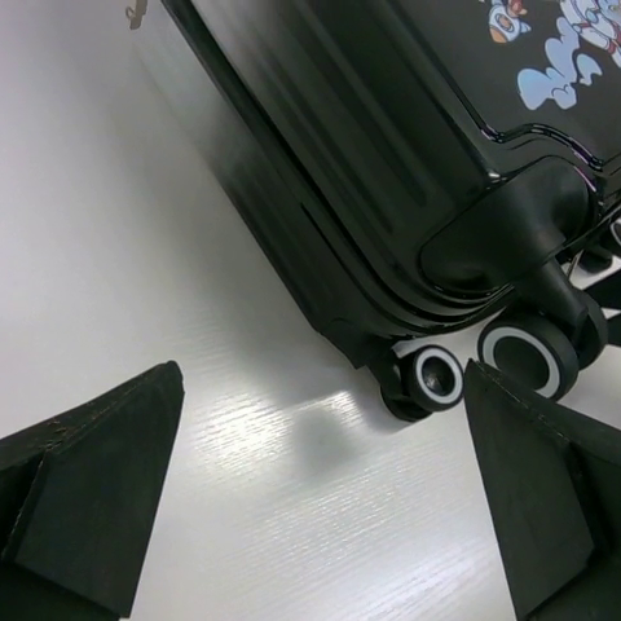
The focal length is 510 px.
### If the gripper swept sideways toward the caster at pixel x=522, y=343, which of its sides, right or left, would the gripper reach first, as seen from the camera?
Left

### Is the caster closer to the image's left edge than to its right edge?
No

